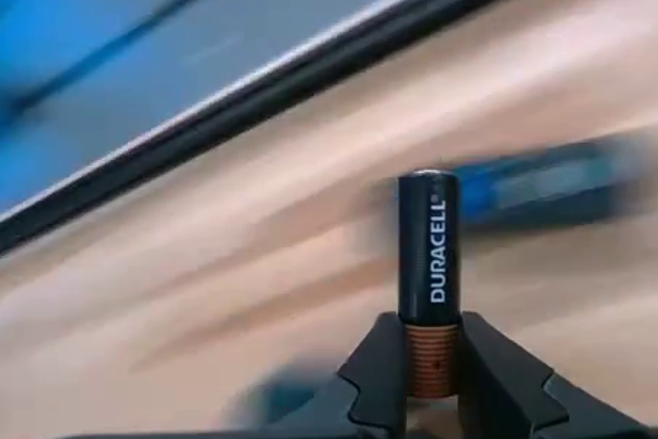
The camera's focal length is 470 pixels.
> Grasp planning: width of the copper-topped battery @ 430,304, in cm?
1.2 cm
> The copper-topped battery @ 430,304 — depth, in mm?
94 mm
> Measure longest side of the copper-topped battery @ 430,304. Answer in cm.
4.5 cm
